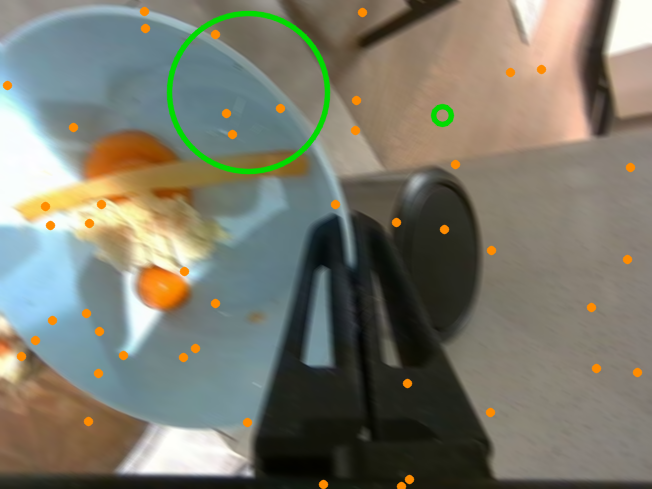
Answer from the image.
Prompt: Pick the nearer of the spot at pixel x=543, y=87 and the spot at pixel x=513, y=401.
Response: The spot at pixel x=513, y=401 is in front.

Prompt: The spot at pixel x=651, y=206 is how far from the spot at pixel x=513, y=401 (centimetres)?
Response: My estimate is 33.2 centimetres.

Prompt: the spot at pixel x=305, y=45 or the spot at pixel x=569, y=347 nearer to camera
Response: Closer: the spot at pixel x=569, y=347

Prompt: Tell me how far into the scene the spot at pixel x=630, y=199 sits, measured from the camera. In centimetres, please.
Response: Roughly 61.9 centimetres.

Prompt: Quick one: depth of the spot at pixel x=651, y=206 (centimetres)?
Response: 59.6 centimetres, roughly.

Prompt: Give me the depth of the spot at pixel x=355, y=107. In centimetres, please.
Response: The depth is 106.3 centimetres.

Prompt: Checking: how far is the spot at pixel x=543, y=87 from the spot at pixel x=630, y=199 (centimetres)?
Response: That's roughly 202.4 centimetres.

